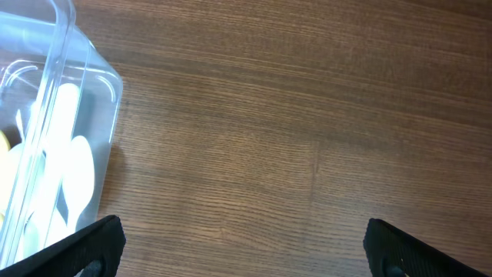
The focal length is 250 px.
Q: How far to the left or right of where the gripper is pointing is the container at pixel (54, 66)?
A. right by 10.1 centimeters
B. left by 10.1 centimeters
A: B
Q: please estimate depth for the container at pixel (54, 66)
A. 7.5 centimeters
B. 13.1 centimeters
A: B
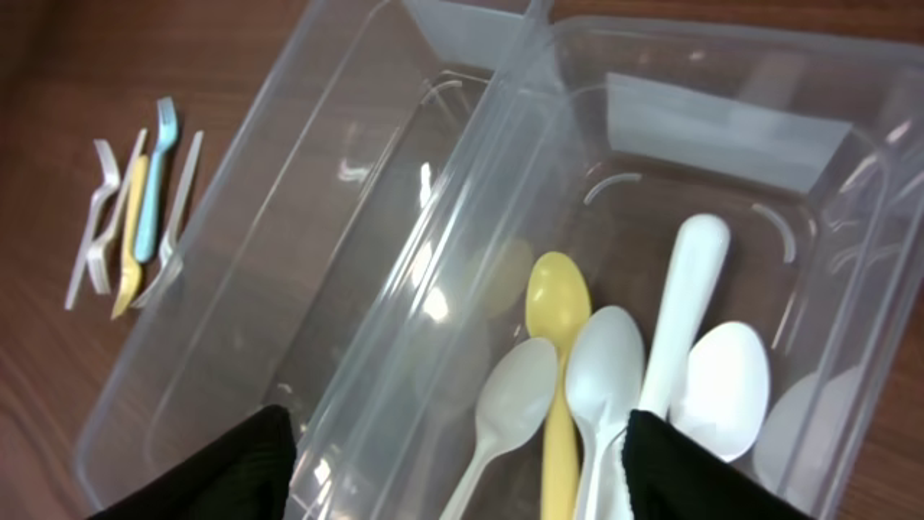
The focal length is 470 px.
Q: How far to the left or right of where the gripper is pointing is the white utensil at pixel (517, 390)?
A. right by 3.0 centimeters
B. left by 3.0 centimeters
A: A
Q: please estimate depth for the container at pixel (406, 87)
A. 49.4 centimeters
B. 30.9 centimeters
A: B
